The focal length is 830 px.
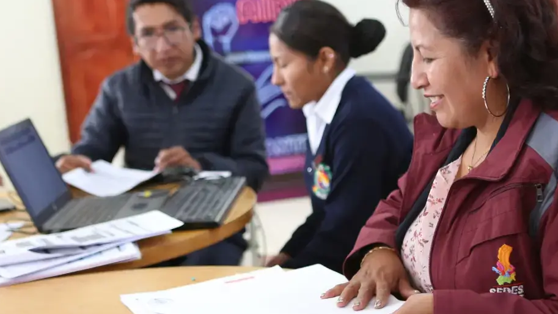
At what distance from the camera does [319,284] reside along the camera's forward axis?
4.39 feet

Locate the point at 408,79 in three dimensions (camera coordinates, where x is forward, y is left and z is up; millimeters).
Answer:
(5321, -830, 494)

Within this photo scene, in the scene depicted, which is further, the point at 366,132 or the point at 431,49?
the point at 366,132

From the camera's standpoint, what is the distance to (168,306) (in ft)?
4.20

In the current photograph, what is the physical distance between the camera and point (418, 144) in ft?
4.98

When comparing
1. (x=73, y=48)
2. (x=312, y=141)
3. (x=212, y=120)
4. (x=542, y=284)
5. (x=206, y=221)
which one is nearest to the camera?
(x=542, y=284)

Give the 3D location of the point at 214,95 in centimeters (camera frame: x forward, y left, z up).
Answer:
(282, 22, 21)

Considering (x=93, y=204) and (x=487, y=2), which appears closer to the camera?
(x=487, y=2)

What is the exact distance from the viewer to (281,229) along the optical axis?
183 inches

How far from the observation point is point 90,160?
2684 mm

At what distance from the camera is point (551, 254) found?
1124 mm

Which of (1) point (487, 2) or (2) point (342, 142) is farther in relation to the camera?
(2) point (342, 142)

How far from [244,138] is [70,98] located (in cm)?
321

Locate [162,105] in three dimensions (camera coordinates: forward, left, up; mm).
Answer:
(2849, 403, 177)

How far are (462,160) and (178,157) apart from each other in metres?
1.21

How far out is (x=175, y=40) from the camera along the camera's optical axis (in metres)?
2.81

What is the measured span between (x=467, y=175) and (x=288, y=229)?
3437 mm

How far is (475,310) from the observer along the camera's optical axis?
1083mm

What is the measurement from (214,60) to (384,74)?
2810 millimetres

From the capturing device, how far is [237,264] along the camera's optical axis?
8.48ft

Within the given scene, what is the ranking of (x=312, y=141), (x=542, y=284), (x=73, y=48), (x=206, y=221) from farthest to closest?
(x=73, y=48), (x=312, y=141), (x=206, y=221), (x=542, y=284)

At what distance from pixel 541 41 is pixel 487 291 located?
371mm

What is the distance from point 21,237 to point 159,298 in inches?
28.9
